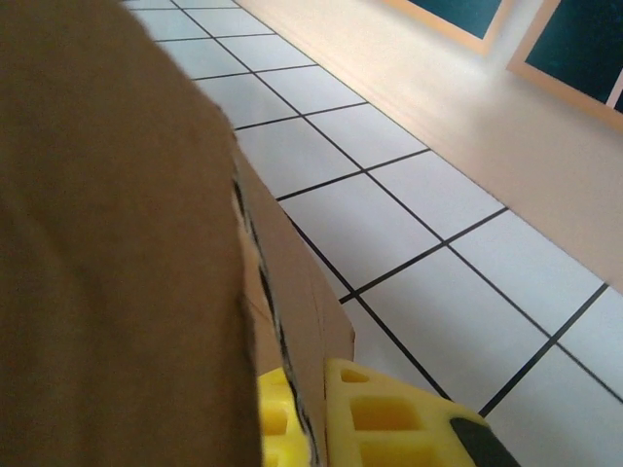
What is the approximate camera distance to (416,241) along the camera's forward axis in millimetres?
303

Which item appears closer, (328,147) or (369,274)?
(369,274)

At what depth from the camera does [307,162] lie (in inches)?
13.64

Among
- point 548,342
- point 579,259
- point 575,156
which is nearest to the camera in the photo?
point 548,342

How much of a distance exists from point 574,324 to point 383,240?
149 millimetres

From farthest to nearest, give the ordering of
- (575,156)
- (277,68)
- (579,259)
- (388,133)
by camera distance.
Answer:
(277,68), (388,133), (579,259), (575,156)

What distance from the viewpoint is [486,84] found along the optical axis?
1.113ft

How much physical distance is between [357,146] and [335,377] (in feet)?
1.079

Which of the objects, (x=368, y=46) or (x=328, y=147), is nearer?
(x=328, y=147)

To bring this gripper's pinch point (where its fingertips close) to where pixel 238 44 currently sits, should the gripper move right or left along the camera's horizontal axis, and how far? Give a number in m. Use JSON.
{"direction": "left", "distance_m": 0.097}

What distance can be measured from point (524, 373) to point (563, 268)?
0.402 feet

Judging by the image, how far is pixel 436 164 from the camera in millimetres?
386

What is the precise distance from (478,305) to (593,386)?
0.270ft

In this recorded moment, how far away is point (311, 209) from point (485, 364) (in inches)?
6.37

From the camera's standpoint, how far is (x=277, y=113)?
1.297 feet

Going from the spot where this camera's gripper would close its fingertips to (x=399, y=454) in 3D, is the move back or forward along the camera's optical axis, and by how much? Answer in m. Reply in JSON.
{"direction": "back", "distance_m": 0.036}

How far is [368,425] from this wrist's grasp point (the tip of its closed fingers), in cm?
2.5

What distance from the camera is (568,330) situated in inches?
10.63

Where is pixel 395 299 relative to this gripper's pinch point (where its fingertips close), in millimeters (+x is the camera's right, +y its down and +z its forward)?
(55, 7, 166)

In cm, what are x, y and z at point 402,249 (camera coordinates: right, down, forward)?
(7.0, 0.9, 29.4)

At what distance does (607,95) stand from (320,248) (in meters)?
0.234

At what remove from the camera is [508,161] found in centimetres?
34.5

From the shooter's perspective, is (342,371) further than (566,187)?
No

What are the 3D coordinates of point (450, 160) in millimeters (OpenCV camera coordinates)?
(142, -79, 391)

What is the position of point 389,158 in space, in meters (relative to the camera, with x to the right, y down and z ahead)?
(0.077, -0.078, 0.378)

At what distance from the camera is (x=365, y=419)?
69 mm

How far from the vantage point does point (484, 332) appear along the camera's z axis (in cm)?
25.5
